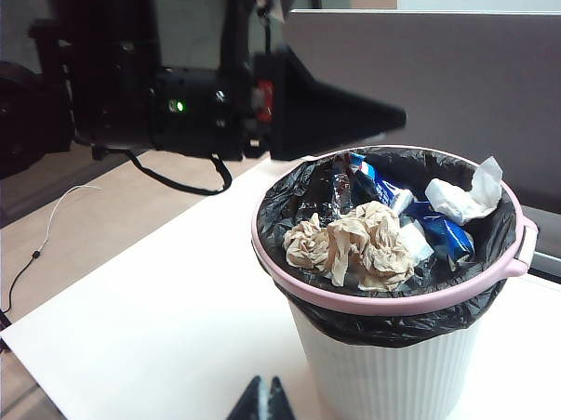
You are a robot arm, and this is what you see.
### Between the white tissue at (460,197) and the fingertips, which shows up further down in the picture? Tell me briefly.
The fingertips are further down in the picture.

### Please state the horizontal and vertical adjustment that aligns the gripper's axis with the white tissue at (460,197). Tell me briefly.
Move 15.1 cm to the right and 11.1 cm down.

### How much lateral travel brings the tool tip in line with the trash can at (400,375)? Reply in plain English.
Roughly 9.4 cm to the right for the trash can at (400,375).

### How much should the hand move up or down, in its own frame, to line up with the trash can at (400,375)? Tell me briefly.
Move 24.6 cm down.

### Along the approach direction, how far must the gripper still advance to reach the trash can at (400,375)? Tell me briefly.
About 19.4 cm.

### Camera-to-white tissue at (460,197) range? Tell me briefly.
I'd say 39.8 cm.

